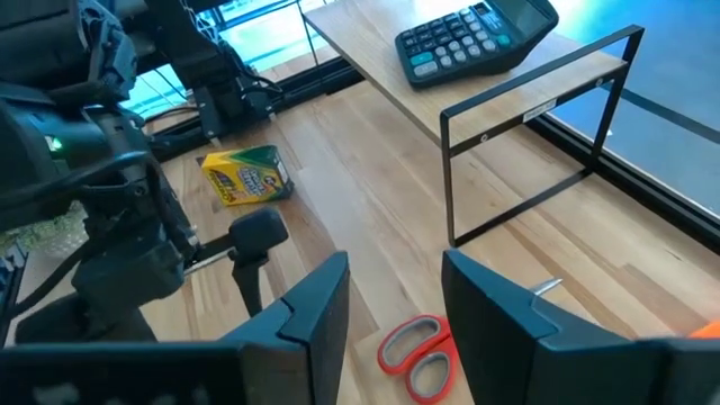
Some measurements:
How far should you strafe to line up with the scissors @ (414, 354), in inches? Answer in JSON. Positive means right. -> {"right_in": 1.2}
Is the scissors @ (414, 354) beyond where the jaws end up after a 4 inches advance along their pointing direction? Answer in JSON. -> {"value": true}
